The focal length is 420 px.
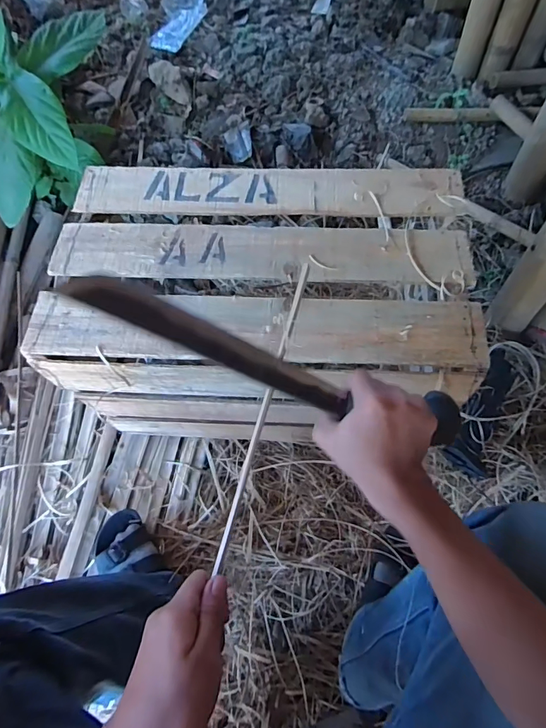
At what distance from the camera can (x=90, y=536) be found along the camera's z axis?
775 millimetres

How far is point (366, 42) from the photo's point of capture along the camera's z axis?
1409 mm

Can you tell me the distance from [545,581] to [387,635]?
247mm

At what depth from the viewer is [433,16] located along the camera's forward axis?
1421 millimetres

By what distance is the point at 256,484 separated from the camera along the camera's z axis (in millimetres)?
817

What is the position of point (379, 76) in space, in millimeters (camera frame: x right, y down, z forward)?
(338, -912, 1330)

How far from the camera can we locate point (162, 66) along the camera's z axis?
1.279m

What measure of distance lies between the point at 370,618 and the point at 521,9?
4.943 feet

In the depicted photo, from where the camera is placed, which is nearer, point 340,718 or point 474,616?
point 474,616

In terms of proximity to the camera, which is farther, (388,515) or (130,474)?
(130,474)

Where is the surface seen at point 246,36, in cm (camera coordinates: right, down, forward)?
(-8.9, -111.2, 142.1)

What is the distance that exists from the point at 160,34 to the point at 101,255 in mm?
1251

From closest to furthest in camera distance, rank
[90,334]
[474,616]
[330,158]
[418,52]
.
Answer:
[474,616]
[90,334]
[330,158]
[418,52]

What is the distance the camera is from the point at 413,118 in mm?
1241

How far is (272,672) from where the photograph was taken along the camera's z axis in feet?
2.212

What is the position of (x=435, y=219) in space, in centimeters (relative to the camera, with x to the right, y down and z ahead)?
(23.4, -20.9, 60.5)

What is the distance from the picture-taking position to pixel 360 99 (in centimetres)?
129.9

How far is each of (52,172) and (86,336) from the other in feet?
2.638

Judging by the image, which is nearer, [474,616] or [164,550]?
[474,616]

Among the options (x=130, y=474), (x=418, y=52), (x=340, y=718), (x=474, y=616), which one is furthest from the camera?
(x=418, y=52)

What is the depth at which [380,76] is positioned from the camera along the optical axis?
52.37 inches

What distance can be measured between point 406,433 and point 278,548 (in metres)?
0.467

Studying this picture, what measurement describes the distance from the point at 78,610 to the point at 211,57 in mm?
1595
